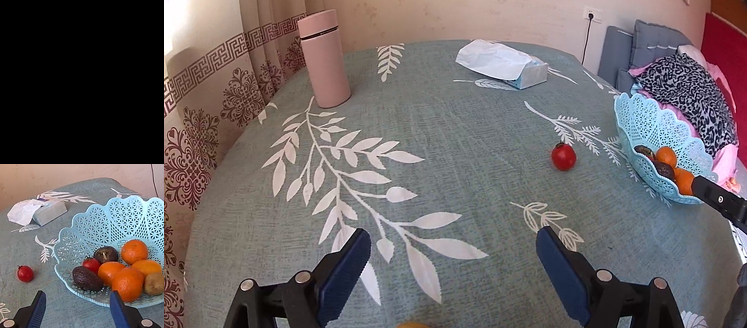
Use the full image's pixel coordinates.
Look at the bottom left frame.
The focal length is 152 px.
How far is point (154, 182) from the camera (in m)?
1.19
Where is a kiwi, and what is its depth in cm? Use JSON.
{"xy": [156, 284], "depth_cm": 14.4}
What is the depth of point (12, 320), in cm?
7.6
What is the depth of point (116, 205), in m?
0.27
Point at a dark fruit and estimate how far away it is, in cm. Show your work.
Pixel: (106, 254)
Opposite edges: (93, 256), (118, 253)
Size in pixels = √((118 − 93)² + (256 − 253)²) = 25 px
Actual size ≈ 3.8 cm
Distance from the camera = focal length × actual size / size in pixels = 152 × 3.8 / 25 = 23.1 cm
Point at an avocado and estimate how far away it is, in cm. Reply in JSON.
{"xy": [87, 279], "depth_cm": 16.9}
